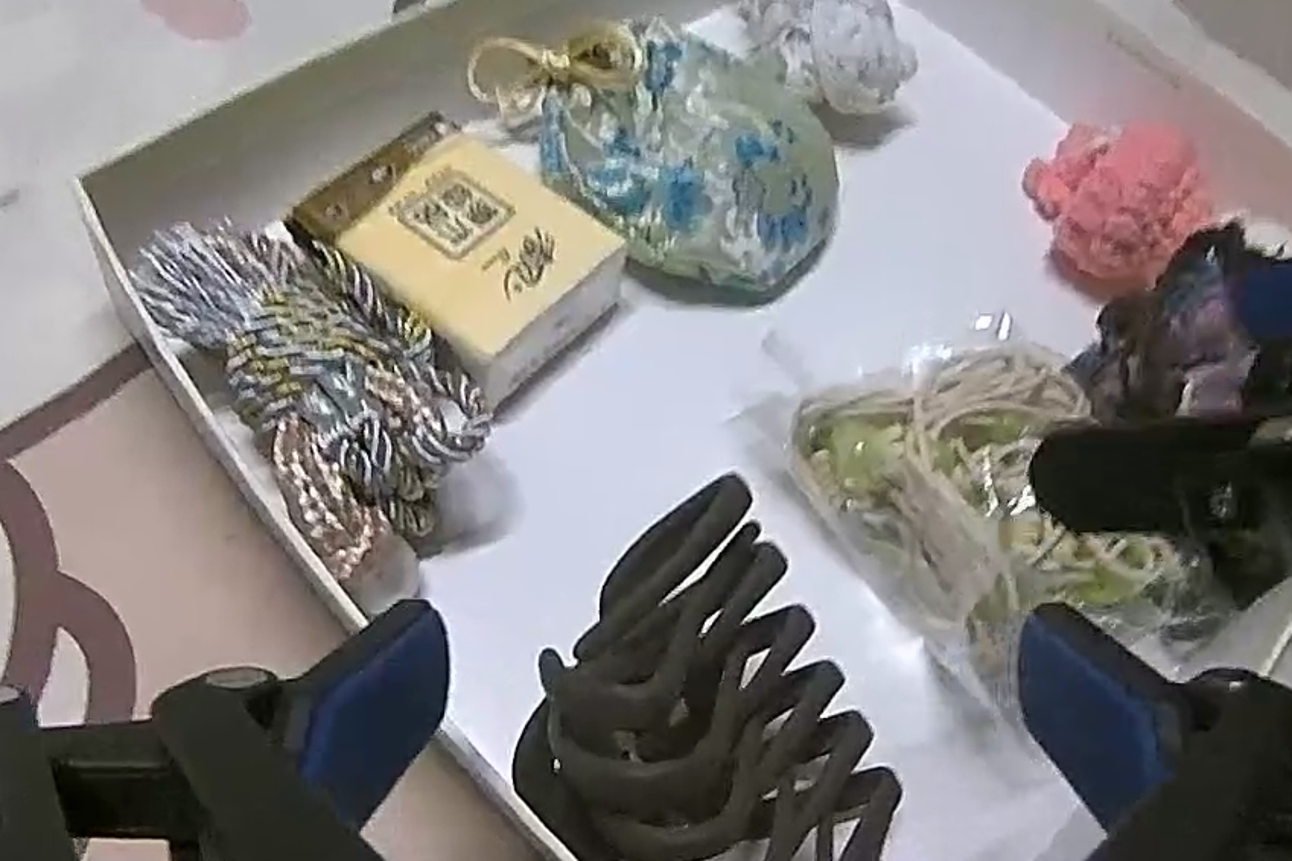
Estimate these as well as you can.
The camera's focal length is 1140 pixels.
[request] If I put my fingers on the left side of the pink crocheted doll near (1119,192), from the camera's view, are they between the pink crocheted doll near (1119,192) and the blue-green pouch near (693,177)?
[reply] Yes
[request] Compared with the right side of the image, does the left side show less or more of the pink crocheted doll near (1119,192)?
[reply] Less
